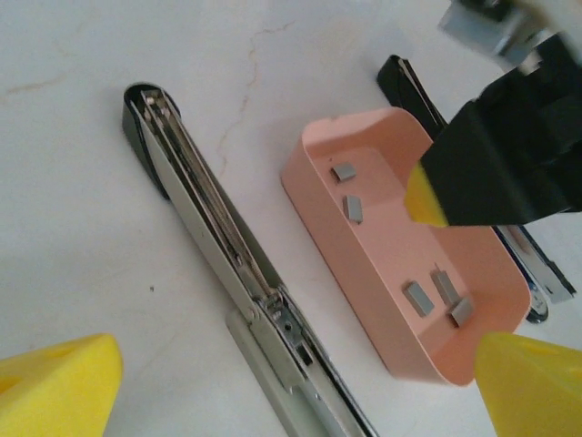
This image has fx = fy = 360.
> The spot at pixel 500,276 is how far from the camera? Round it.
approximately 27 centimetres
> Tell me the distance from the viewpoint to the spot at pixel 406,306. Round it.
approximately 25 centimetres
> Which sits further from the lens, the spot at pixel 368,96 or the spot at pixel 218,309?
the spot at pixel 368,96
